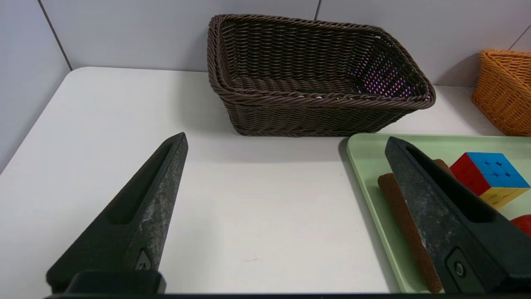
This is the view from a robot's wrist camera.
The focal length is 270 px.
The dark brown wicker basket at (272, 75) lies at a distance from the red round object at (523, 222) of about 0.386 metres.
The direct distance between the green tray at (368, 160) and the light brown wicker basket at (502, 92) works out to 0.302 metres.
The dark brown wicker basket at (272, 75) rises 0.105 metres from the table.
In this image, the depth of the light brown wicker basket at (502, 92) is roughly 0.464 metres.
